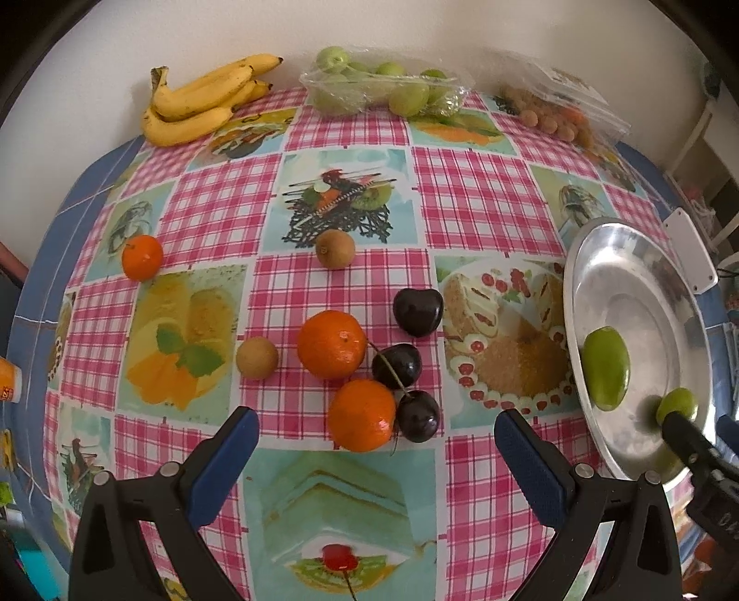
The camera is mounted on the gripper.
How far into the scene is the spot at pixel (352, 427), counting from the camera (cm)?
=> 12.2 cm
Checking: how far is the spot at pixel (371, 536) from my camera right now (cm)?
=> 12.5 cm
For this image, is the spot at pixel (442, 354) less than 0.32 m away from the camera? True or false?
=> true
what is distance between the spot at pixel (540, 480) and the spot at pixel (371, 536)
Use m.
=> 0.105 m
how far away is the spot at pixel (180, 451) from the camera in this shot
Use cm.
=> 13.9 cm
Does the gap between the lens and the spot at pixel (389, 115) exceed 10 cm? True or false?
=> true
